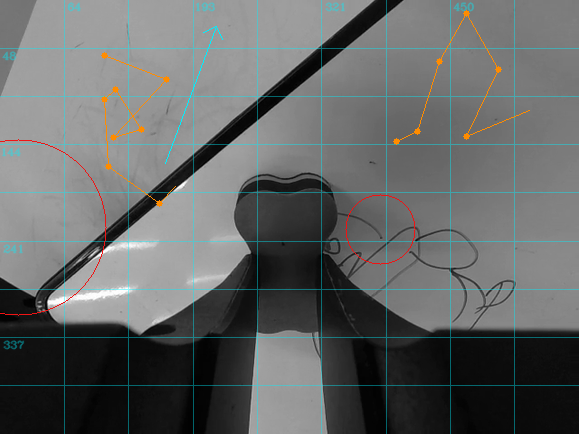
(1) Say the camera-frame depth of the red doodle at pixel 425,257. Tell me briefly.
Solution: It's 6.9 in away.
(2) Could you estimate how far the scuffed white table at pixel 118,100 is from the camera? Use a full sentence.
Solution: The scuffed white table at pixel 118,100 sits about 14.9 in away.
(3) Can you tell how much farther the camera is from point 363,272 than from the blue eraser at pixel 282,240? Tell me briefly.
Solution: 1.6 in farther.
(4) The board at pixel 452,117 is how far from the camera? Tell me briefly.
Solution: 5.7 in, roughly.
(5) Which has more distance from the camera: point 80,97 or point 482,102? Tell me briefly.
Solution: Probably point 80,97.
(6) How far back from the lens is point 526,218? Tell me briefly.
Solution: Estimated at 6.6 in.
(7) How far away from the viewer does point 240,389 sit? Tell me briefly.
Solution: That's 3.3 in.
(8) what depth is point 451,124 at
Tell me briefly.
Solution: I'd say 5.7 in.
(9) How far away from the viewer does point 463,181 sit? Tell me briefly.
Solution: It's roughly 6.2 in from the lens.
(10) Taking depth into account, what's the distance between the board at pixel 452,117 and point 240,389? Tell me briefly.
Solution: About 5.1 in apart.
